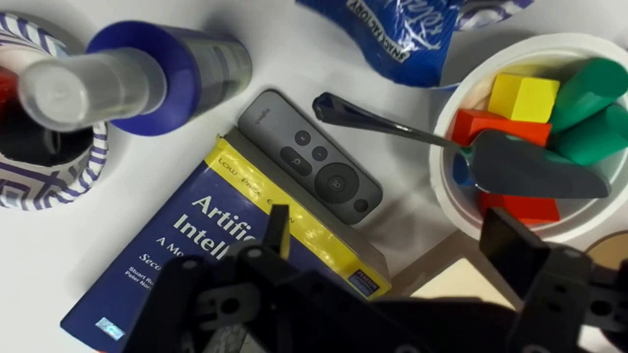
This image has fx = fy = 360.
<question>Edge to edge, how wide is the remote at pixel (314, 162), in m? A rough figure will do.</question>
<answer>Approximately 0.05 meters.</answer>
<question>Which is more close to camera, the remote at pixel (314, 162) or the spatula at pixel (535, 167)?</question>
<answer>The closer one is the spatula.</answer>
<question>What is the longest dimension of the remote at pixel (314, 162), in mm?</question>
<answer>It's 139 millimeters long.</answer>
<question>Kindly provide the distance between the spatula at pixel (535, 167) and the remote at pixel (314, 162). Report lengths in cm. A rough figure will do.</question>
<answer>~17 centimeters</answer>
